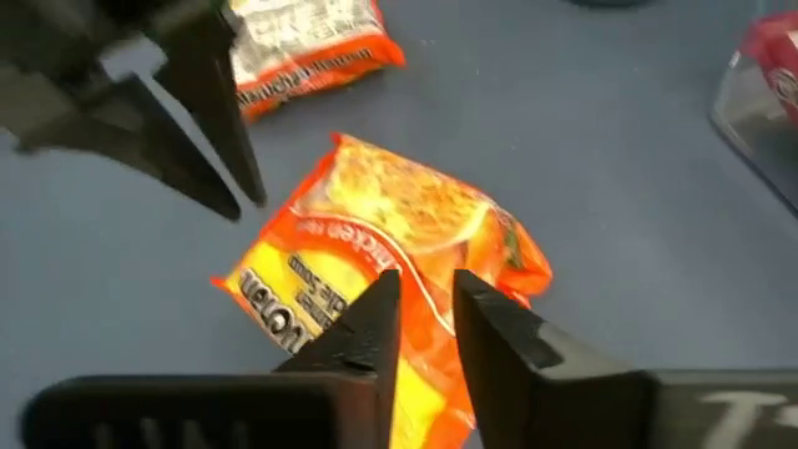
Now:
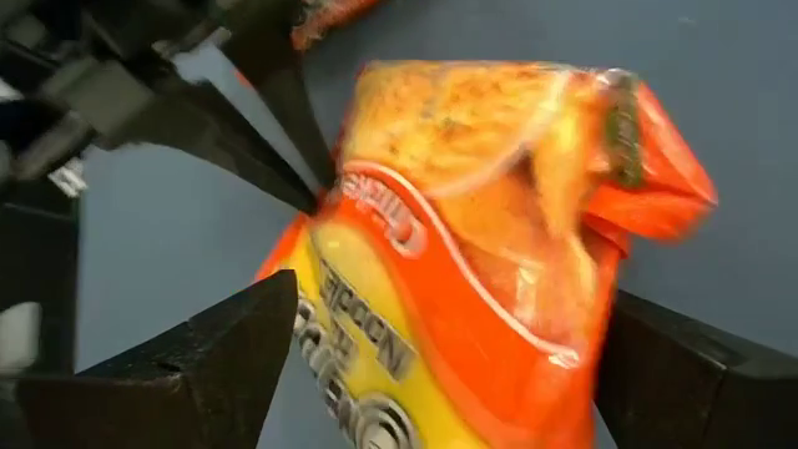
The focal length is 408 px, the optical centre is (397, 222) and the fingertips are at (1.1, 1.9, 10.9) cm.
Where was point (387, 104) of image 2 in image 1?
[372, 182]
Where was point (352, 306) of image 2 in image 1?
[327, 293]
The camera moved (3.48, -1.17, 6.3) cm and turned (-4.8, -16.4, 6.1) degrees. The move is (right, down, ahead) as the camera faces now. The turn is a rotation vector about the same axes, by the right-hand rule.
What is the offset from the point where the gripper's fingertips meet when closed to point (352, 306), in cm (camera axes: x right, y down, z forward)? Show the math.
In image 1: (327, 293)
Lens distortion: small
Without the rotation = (327, 293) rotated by (4.8, 16.4, -6.1) degrees = (451, 258)
Shift in x = 451 - 352 = 99 px
Pixels from centre = 451 - 397 = 54 px
Depth = (focal length × move right - pixels from centre × move ahead) / shift = (408 × 3.48 - 54 × 6.3) / 99 = (1419.84 - 340.2) / 99 = 1079.64 / 99 = 10.9 cm
Right of the camera = (x - centre x) × depth / focal length = (352 - 397) × 10.9 / 408 = -1.2 cm
Down from the camera = (y - centre y) × depth / focal length = (306 - 222) × 10.9 / 408 = 2.2 cm
Offset = (right, down, depth) - fingertips = (-1.2, 2.2, 10.9) - (1.1, 1.9, 10.9) = (-2.3, 0.3, 0.0) cm
Between the fingers? maybe
